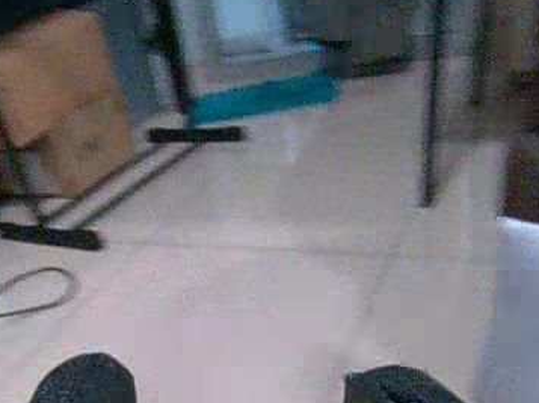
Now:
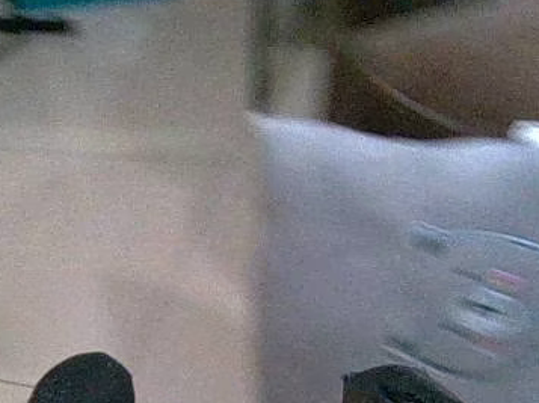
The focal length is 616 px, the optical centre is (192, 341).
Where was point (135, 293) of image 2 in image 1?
[305, 375]
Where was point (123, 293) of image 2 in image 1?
[294, 374]
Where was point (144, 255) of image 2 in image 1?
[313, 340]
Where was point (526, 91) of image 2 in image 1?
out of view
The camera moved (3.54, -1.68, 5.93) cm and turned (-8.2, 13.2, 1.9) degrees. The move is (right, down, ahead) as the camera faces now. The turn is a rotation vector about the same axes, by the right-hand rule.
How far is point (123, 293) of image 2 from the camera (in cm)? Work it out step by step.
In image 1: (294, 374)
Lens distortion: small
With the camera's turn undone = (294, 374) rotated by (8.2, -13.2, -1.9) degrees = (151, 284)
Parallax in x = 151 − 123 = 28 px
Pixels from centre = 151 − 192 = -41 px
Depth = (focal length × move right − pixels from centre × move ahead) / parallax = (616 × 3.54 − (-41) × 5.93) / 28 = (2180.64 − (-243.13)) / 28 = 2423.77 / 28 = 86.6 cm
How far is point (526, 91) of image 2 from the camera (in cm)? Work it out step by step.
In image 1: out of view, so can't triangulate
Depth by eye ≈ 42.4 cm
